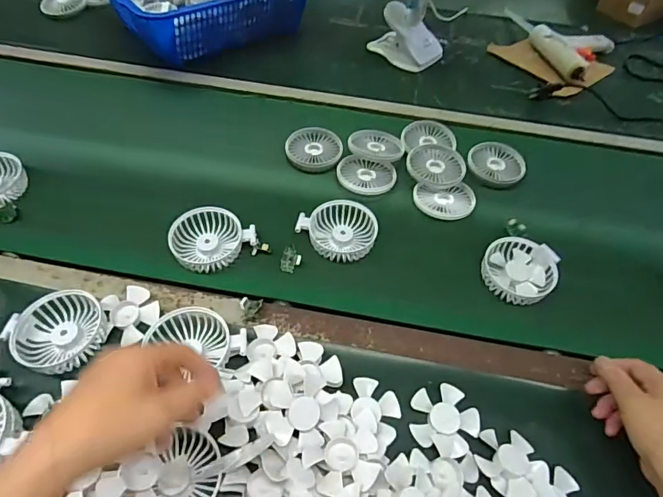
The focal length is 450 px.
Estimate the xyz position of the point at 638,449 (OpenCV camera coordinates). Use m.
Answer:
(0.284, 0.186, 0.417)

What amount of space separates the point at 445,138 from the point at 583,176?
1.063 ft

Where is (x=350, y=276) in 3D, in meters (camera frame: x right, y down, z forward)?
(0.025, 0.037, 0.589)

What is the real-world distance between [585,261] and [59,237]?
0.932 metres

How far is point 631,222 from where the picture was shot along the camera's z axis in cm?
84.3

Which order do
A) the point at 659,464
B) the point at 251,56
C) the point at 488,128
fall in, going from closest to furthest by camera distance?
the point at 659,464 → the point at 488,128 → the point at 251,56

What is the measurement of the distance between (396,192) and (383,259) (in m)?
0.124

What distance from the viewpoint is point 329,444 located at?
17.02 inches

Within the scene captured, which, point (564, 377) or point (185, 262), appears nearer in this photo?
point (564, 377)

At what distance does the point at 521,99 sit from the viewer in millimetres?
860

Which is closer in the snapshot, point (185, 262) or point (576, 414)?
point (576, 414)

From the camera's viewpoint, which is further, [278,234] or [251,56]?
[251,56]

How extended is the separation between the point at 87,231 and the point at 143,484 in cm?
33.2

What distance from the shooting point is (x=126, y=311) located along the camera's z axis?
1.705 ft

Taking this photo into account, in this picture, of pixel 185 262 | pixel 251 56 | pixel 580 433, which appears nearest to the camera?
pixel 580 433

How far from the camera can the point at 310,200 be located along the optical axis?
633mm

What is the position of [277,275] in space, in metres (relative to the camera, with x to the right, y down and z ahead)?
(-0.069, 0.034, 0.579)

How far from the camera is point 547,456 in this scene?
458mm

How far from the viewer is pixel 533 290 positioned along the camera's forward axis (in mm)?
567

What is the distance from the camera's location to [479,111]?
2.775 ft

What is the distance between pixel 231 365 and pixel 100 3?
3.085 ft

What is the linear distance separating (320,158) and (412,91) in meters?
0.254

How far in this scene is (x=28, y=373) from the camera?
0.480 meters
